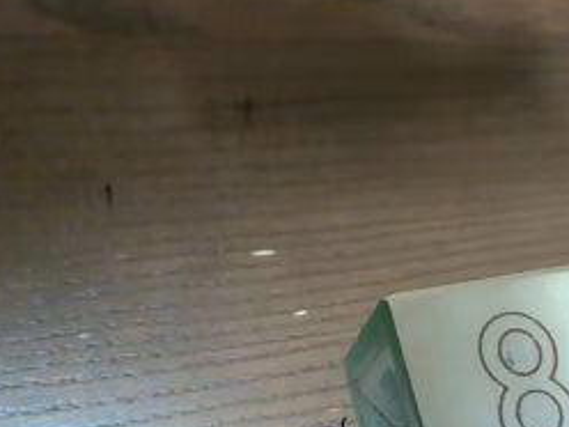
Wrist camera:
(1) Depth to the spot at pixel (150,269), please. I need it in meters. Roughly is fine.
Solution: 0.18m
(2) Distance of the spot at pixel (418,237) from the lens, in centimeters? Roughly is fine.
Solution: 20cm
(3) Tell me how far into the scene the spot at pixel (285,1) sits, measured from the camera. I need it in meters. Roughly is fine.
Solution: 0.19m
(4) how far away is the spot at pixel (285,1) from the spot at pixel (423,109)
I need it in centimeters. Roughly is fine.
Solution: 5cm
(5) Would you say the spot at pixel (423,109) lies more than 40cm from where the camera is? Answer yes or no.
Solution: No
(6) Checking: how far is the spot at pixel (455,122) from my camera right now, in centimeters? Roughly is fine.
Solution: 20cm
